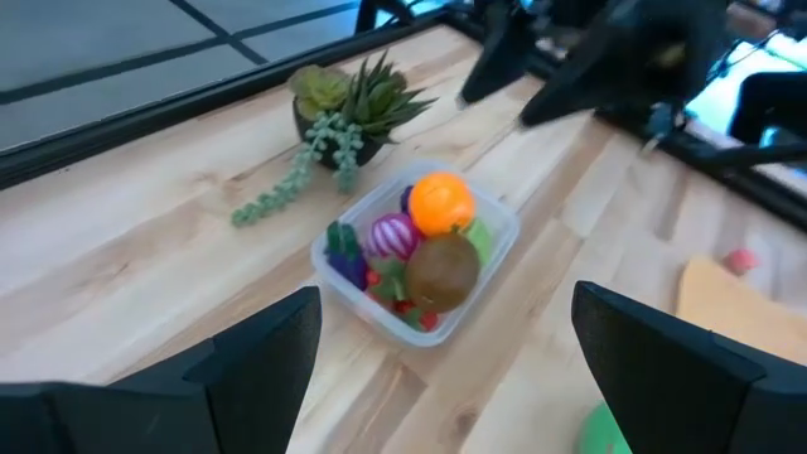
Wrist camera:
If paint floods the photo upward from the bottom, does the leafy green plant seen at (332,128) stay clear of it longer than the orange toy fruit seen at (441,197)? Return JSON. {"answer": "yes"}
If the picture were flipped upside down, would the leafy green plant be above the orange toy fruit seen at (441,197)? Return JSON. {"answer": "no"}
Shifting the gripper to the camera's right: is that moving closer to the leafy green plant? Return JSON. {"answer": "no"}
